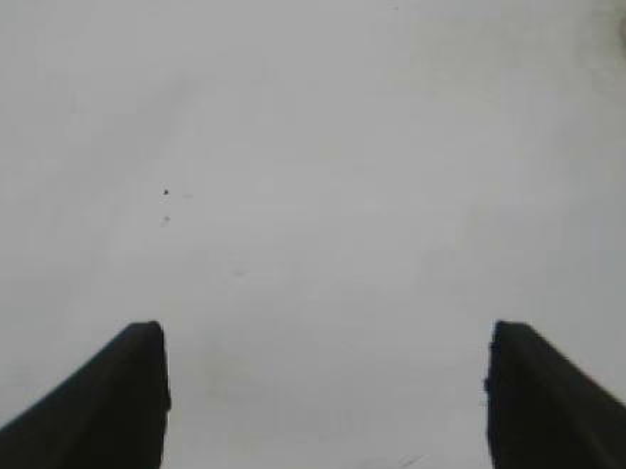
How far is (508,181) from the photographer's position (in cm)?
41.9

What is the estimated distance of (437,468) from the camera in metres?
0.339

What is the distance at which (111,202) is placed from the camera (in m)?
0.438

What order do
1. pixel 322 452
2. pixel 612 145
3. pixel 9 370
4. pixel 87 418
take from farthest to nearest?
pixel 612 145, pixel 9 370, pixel 322 452, pixel 87 418

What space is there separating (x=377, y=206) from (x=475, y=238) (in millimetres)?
58

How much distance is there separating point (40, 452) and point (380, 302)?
31.0 centimetres

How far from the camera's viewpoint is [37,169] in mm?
457

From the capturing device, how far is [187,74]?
0.491m

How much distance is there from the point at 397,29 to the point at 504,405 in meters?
0.418

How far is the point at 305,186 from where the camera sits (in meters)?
0.431

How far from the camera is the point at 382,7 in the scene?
50.9cm

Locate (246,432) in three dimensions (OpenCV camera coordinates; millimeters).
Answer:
(-31, 95, 356)

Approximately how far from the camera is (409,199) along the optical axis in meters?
0.419

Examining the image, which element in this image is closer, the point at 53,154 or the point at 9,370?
the point at 9,370

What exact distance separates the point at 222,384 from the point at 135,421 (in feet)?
0.881

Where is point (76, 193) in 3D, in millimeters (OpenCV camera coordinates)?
(-142, -24, 444)

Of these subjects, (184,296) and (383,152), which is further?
(383,152)

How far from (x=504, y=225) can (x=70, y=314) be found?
0.788 feet

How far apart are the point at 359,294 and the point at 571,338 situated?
108mm

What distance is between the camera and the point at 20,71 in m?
0.507

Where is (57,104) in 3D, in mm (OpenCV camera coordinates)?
(-168, -86, 487)

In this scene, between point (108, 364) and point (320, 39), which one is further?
point (320, 39)

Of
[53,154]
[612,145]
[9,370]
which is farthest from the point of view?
[53,154]
